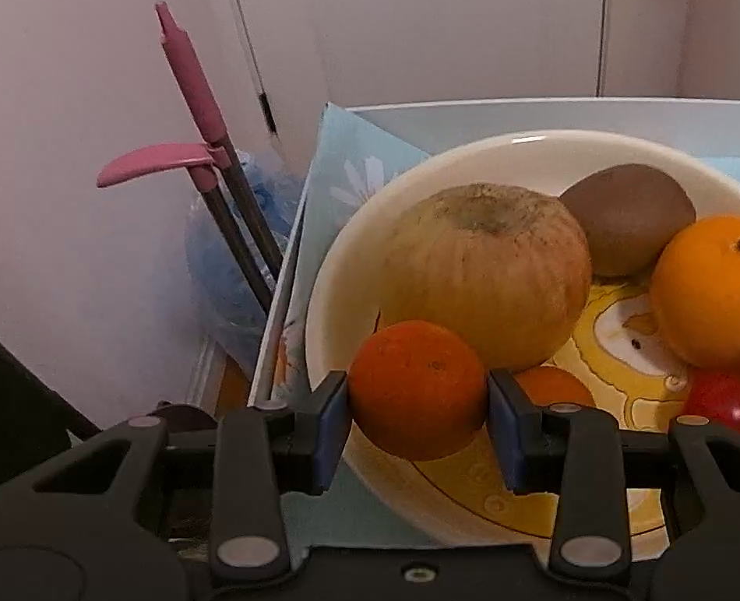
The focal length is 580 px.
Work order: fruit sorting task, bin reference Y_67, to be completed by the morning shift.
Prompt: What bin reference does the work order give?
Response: The bin reference is Y_67.

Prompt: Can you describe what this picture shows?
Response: A black two-fingered gripper holds a small orange fruit over a cream-coloured dish with other round items in it, set on a light blue floral surface.

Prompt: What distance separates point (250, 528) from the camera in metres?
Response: 0.070 meters

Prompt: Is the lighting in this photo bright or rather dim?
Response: The lighting is rather dim, with a soft indoor look.

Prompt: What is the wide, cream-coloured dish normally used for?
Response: Holding or serving food

